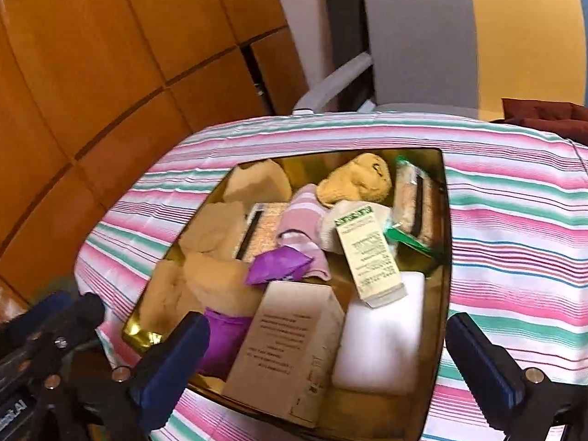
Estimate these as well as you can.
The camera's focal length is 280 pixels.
the beige box or the desk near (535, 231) farther away: the desk
the green-printed carton span across: 2.9 centimeters
distance camera to the green-printed carton: 18.9 centimeters
the pink striped sock depth estimate: 27.0 centimeters
the white block range from camera: 18.2 centimeters
